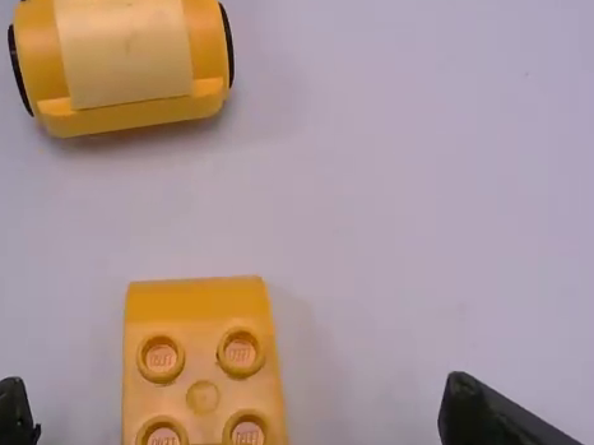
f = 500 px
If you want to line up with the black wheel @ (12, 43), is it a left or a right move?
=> left
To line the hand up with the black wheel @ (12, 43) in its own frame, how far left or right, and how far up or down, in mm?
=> left: 60 millimeters, up: 57 millimeters
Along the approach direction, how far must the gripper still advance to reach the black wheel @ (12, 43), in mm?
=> 70 millimeters
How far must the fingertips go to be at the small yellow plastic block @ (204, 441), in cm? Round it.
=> 1 centimeter
